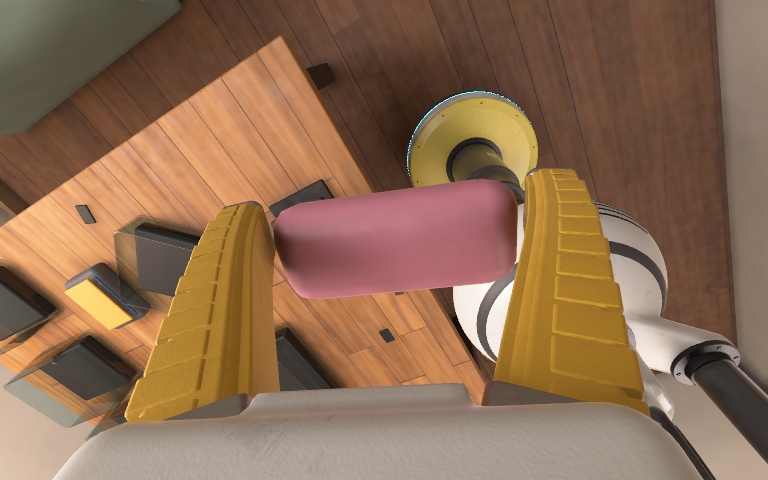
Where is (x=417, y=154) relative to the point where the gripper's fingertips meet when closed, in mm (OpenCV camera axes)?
(114, -288, 1057)

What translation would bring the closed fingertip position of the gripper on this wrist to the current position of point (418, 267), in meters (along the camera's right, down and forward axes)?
(0.011, 0.026, -0.017)

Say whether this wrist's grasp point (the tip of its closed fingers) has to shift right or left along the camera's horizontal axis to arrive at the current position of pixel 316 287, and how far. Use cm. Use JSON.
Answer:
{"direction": "left", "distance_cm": 3.5}

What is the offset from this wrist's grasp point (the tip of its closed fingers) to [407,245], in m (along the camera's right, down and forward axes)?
(0.006, 0.016, -0.022)

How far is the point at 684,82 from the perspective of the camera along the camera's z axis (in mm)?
1320

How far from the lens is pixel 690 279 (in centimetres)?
175.8

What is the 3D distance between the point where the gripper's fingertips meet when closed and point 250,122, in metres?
0.668

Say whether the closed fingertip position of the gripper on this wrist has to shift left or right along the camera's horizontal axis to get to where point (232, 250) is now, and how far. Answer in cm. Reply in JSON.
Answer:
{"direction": "left", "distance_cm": 5.7}

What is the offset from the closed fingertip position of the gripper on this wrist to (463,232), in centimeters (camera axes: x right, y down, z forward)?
(2.8, 1.1, -2.7)

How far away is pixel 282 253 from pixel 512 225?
9.9cm

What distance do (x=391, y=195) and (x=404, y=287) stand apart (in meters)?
0.043

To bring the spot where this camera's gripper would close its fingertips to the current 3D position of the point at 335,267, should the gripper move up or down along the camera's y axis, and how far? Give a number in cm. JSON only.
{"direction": "down", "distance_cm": 2.6}

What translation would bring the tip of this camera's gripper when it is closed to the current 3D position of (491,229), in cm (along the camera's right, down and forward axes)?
(3.9, 1.0, -2.8)

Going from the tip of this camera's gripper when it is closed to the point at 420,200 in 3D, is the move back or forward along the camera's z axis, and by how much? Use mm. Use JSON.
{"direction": "back", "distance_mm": 26}

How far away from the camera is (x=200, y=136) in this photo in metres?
0.745

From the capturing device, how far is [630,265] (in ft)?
1.572

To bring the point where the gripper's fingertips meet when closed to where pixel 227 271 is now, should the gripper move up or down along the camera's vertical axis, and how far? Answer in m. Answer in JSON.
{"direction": "down", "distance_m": 0.024}

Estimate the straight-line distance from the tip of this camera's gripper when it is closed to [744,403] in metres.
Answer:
0.572

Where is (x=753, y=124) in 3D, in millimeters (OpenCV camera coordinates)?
(1336, -418, 1256)

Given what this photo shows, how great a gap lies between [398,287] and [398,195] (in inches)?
1.66
